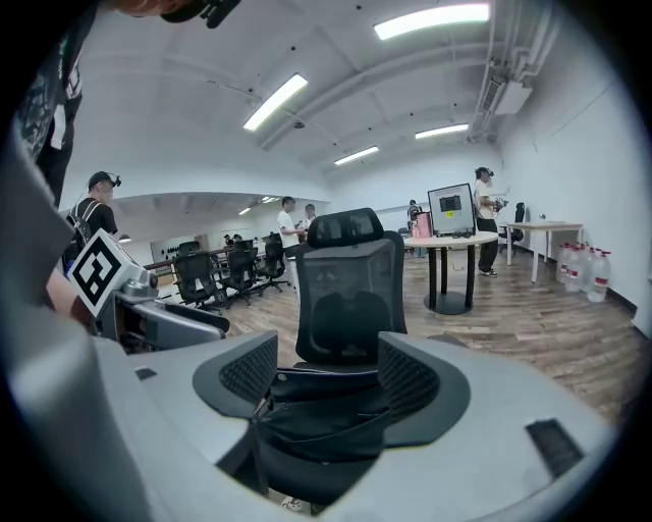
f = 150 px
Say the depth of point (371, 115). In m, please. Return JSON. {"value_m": 2.74}
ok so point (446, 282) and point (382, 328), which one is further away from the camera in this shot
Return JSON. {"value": "point (446, 282)"}
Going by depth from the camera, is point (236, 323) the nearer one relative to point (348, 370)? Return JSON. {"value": false}
